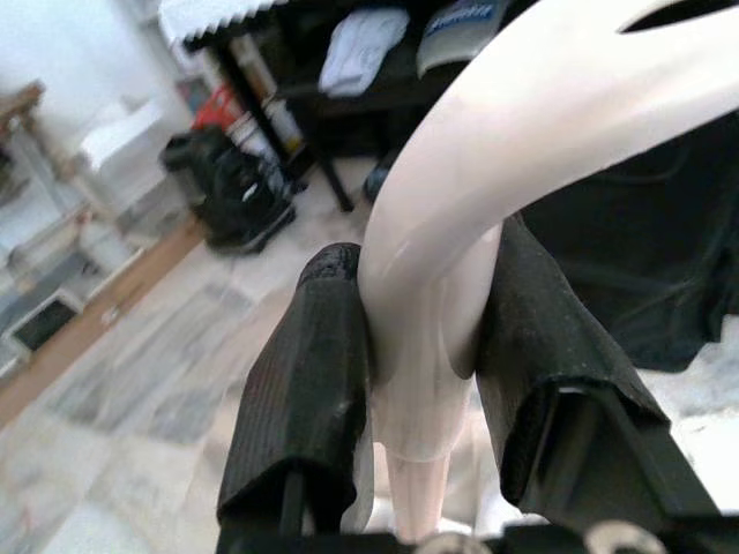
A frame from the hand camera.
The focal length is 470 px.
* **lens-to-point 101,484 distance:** 107.5cm
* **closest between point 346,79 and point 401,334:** point 401,334
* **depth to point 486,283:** 6.8cm
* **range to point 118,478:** 106.7cm
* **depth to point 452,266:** 6.5cm
